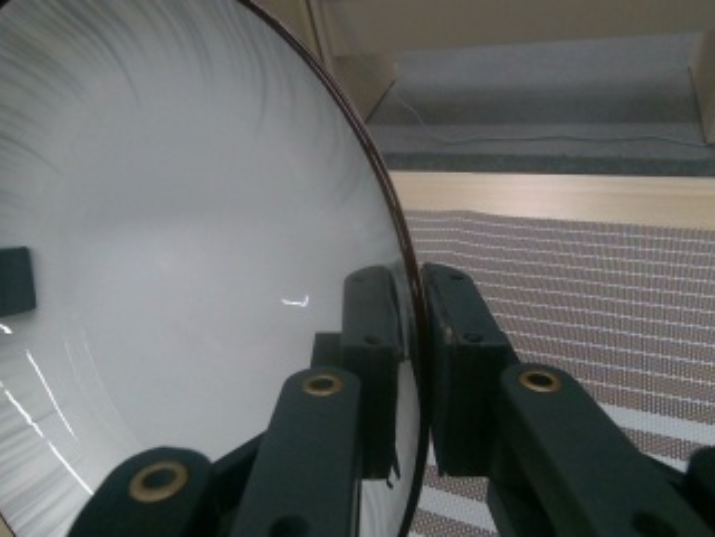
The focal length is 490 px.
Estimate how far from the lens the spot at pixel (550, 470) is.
Close to 5.3 cm.
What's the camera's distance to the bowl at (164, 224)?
Somewhere near 16.2 cm.
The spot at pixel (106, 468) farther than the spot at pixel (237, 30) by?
It's 6.8 cm deeper.
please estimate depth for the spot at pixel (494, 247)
Approximately 36.4 cm.
